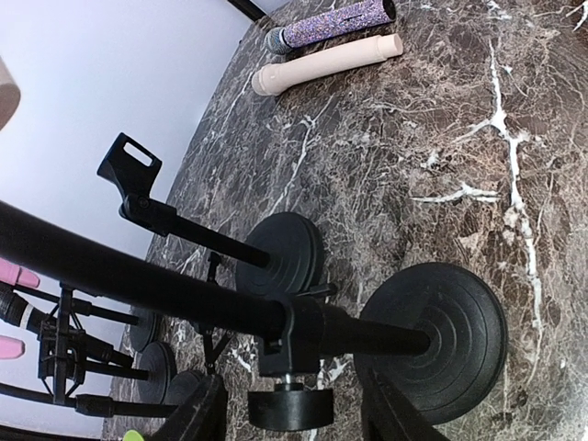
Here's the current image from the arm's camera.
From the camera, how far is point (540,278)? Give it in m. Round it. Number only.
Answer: 0.15
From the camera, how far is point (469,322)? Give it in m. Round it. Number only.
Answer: 0.16
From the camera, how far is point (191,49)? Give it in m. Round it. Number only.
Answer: 0.65
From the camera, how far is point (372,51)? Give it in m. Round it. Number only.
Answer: 0.31
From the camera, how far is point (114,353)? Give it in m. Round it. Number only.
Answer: 0.38
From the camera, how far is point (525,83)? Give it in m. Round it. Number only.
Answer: 0.19
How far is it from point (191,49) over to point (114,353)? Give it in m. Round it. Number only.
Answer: 0.66
